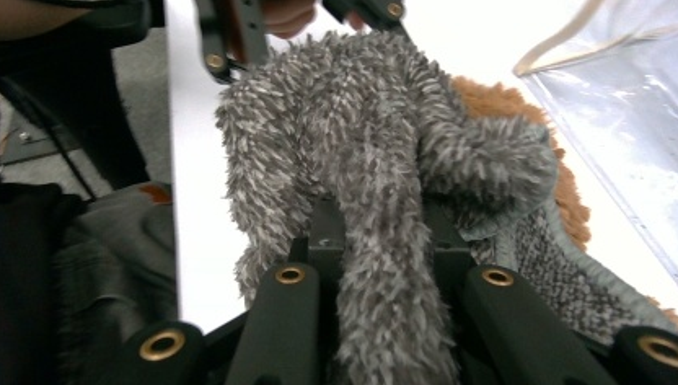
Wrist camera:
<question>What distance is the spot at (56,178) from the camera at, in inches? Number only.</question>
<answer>44.9</answer>
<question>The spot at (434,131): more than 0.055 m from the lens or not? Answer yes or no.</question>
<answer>yes</answer>
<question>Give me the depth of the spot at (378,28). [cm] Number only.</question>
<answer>17.0</answer>
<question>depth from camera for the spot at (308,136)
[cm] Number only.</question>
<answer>11.4</answer>
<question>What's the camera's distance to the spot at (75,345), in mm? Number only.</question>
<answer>255</answer>
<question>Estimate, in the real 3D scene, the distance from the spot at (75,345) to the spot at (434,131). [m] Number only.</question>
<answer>0.297</answer>
